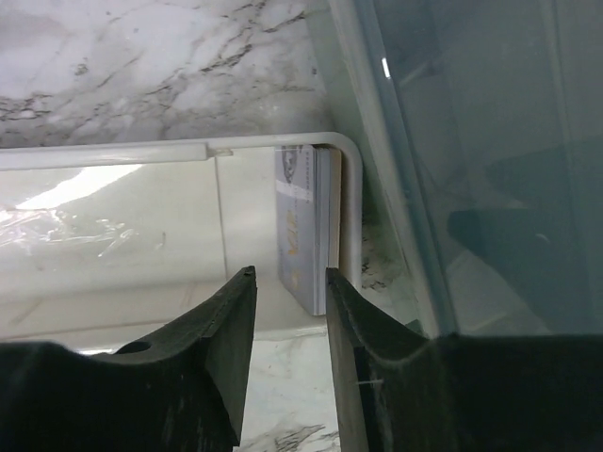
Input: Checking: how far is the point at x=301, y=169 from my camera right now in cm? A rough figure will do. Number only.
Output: 18
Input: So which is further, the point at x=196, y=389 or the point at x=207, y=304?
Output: point at x=207, y=304
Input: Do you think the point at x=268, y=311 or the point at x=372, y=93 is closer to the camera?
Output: point at x=372, y=93
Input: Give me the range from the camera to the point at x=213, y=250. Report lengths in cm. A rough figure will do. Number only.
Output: 23
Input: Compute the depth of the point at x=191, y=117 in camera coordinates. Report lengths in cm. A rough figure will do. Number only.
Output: 21
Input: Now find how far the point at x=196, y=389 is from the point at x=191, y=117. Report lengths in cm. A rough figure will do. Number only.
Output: 17
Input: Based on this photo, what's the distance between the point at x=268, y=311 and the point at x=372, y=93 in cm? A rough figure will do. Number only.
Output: 13
